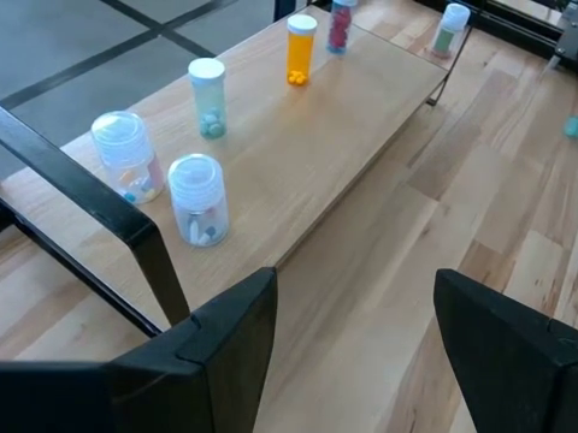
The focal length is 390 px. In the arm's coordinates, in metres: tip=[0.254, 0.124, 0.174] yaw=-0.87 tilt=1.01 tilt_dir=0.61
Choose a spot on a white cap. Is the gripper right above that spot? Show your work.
White cap: pixel (195, 175)
Where the gripper would land: (305, 417)
Error right in the picture ≈ -0.080 m
Error up in the picture ≈ 0.116 m
Picture right, in the arm's axes = (cos(yaw), sin(yaw)) = (cos(-0.87), sin(-0.87)) = (0.645, -0.764)
Picture up, in the arm's axes = (-sin(yaw), cos(yaw)) = (0.764, 0.645)
Move = error right · picture right + error up · picture up = -0.080 · (0.645, -0.764) + 0.116 · (0.764, 0.645) = (0.037, 0.136) m
Goal = tip + move = (0.254, 0.124) + (0.037, 0.136) = (0.291, 0.260) m
Length of the move = √(0.037² + 0.136²) = 0.141 m
Lined up (within 0.02 m)? 0.141 ≥ 0.02, so no
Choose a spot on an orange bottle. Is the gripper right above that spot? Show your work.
Orange bottle: pixel (302, 24)
Where the gripper would land: (305, 417)
Error right in the picture ≈ -0.023 m
Error up in the picture ≈ 0.300 m
Picture right, in the arm's axes = (cos(yaw), sin(yaw)) = (cos(-0.87), sin(-0.87)) = (0.645, -0.764)
Picture up, in the arm's axes = (-sin(yaw), cos(yaw)) = (0.764, 0.645)
Move = error right · picture right + error up · picture up = -0.023 · (0.645, -0.764) + 0.300 · (0.764, 0.645) = (0.214, 0.211) m
Goal = tip + move = (0.254, 0.124) + (0.214, 0.211) = (0.468, 0.335) m
Length of the move = √(0.214² + 0.211²) = 0.301 m
Lined up (within 0.02 m)? 0.301 ≥ 0.02, so no
